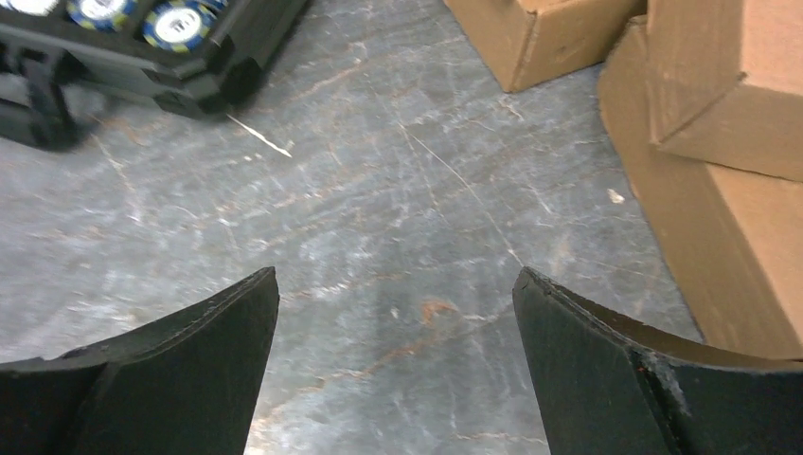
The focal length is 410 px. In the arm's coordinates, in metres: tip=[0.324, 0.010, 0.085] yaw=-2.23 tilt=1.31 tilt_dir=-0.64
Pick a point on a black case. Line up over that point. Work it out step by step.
Black case: pixel (196, 82)
Going straight down, the gripper lands at: (404, 318)
Error right in the picture ≈ -0.116 m
Error up in the picture ≈ 0.123 m
Picture right, in the arm's axes = (cos(yaw), sin(yaw)) = (cos(-2.23), sin(-2.23)) = (-0.612, -0.790)
Picture up, in the arm's axes = (-sin(yaw), cos(yaw)) = (0.790, -0.612)
Move = error right × picture right + error up × picture up = -0.116 × (-0.612, -0.790) + 0.123 × (0.790, -0.612) = (0.168, 0.016) m
Goal = tip + move = (0.324, 0.010) + (0.168, 0.016) = (0.492, 0.026) m
Distance to move = √(0.168² + 0.016²) = 0.169 m
Already lined up (within 0.02 m)? 0.169 ≥ 0.02, so no
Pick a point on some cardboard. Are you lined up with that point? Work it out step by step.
Cardboard: pixel (726, 43)
Going straight down, the gripper lands at: (404, 318)
Error right in the picture ≈ 0.123 m
Error up in the picture ≈ 0.078 m
Picture right, in the arm's axes = (cos(yaw), sin(yaw)) = (cos(-2.23), sin(-2.23)) = (-0.612, -0.790)
Picture up, in the arm's axes = (-sin(yaw), cos(yaw)) = (0.790, -0.612)
Move = error right × picture right + error up × picture up = 0.123 × (-0.612, -0.790) + 0.078 × (0.790, -0.612) = (-0.014, -0.145) m
Goal = tip + move = (0.324, 0.010) + (-0.014, -0.145) = (0.310, -0.135) m
Distance to move = √((-0.014)² + (-0.145)²) = 0.146 m
Lined up (within 0.02 m)? 0.146 ≥ 0.02, so no
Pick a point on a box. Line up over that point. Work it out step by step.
Box: pixel (539, 38)
Going straight down, the gripper lands at: (404, 318)
Error right in the picture ≈ 0.078 m
Error up in the picture ≈ 0.145 m
Picture right, in the arm's axes = (cos(yaw), sin(yaw)) = (cos(-2.23), sin(-2.23)) = (-0.612, -0.790)
Picture up, in the arm's axes = (-sin(yaw), cos(yaw)) = (0.790, -0.612)
Move = error right × picture right + error up × picture up = 0.078 × (-0.612, -0.790) + 0.145 × (0.790, -0.612) = (0.067, -0.150) m
Goal = tip + move = (0.324, 0.010) + (0.067, -0.150) = (0.391, -0.140) m
Distance to move = √(0.067² + (-0.150)²) = 0.164 m
Already lined up (within 0.02 m)? 0.164 ≥ 0.02, so no
